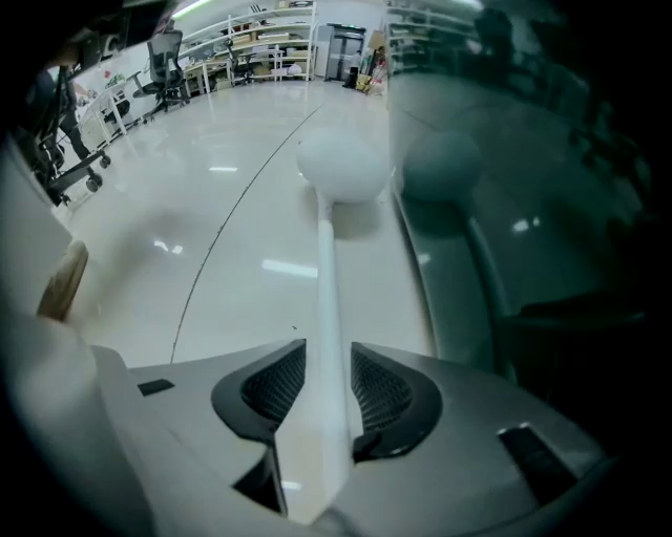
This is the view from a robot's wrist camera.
Between the spot at 277,314 and the spot at 279,230, the lens is nearest to the spot at 277,314.
The image puts the spot at 222,224 at a depth of 16.6 cm.
As the crow flies, the spot at 326,238 to the spot at 279,230 is 5.4 cm.
The direct distance between the spot at 237,259 and the spot at 277,314 works out to 7.1 cm.
